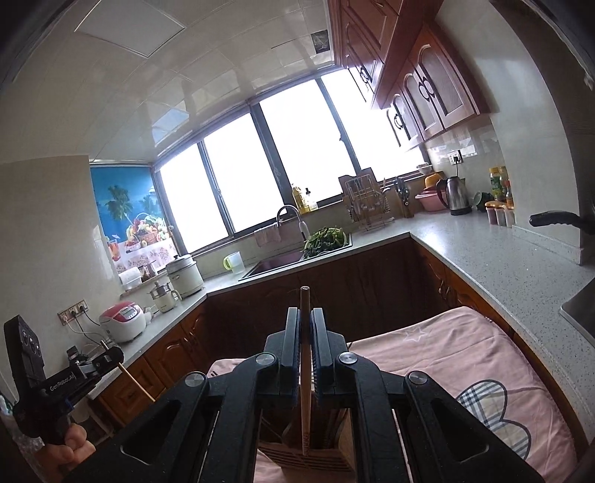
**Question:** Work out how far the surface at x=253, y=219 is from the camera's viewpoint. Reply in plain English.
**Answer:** Estimated at 2.14 metres.

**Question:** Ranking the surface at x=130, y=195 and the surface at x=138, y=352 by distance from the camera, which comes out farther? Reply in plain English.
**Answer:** Looks like the surface at x=130, y=195.

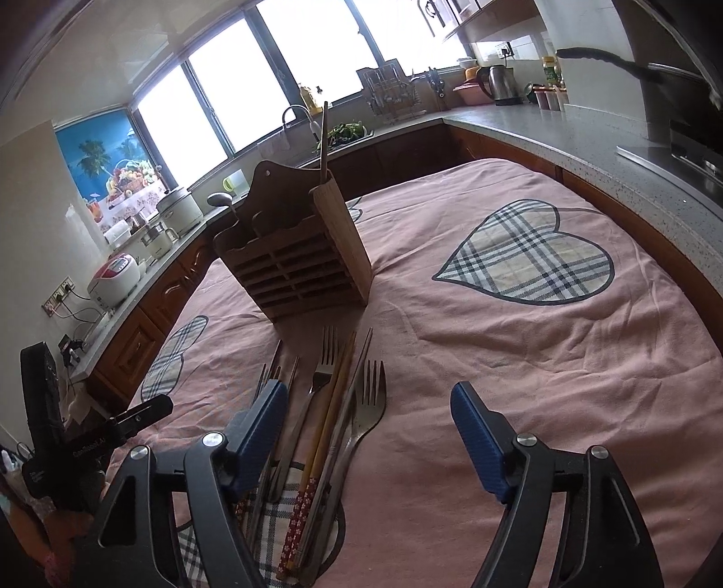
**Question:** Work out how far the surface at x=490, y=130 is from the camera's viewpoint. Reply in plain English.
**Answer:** Estimated at 0.57 metres.

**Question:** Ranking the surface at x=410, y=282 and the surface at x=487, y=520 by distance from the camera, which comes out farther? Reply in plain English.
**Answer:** Looks like the surface at x=410, y=282.

